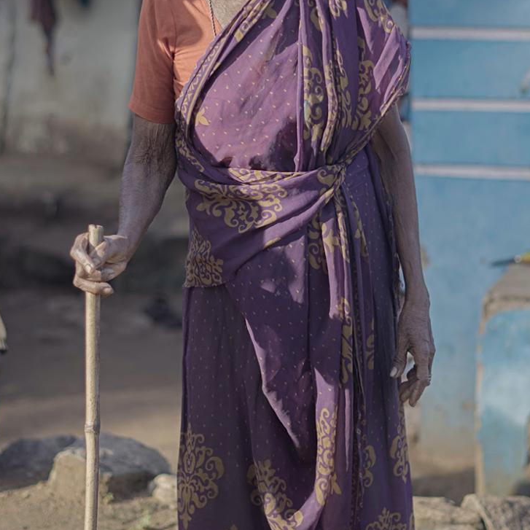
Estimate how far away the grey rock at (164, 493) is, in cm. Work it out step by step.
Endpoints: (169, 474), (169, 508)
True size ≈ 12.4 cm
Size in pixels = 508 - 474 = 34 px
Focal length ≈ 1140 px
Distance from the camera = focal length · true size / size in pixels = 1140 · 12.4 / 34 = 415.8 cm
